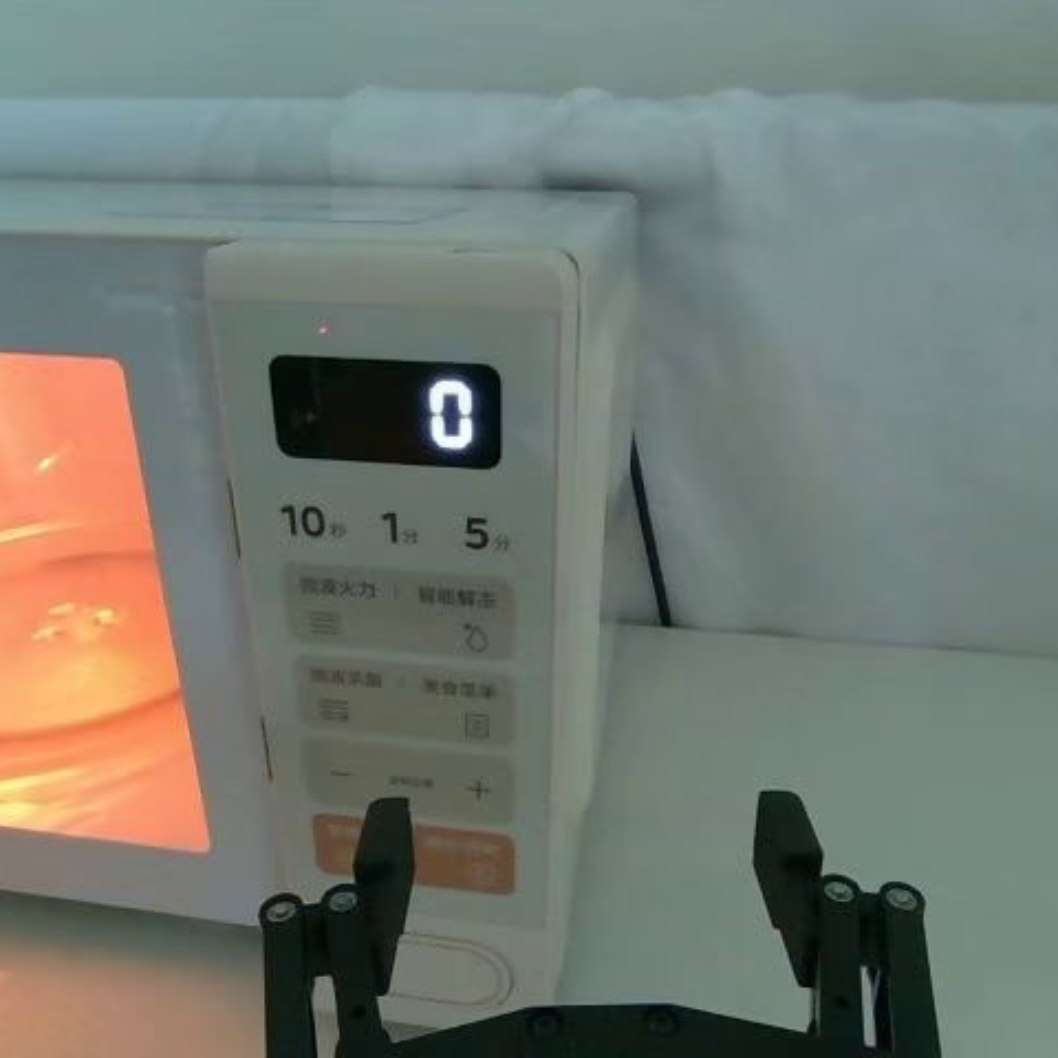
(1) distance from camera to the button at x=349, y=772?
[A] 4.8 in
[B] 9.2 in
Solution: B
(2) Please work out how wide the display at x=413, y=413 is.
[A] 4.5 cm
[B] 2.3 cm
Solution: B
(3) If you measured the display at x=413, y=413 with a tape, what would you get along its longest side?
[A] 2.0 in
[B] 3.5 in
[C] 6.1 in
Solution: A
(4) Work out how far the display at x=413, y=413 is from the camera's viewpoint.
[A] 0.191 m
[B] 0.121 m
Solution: A
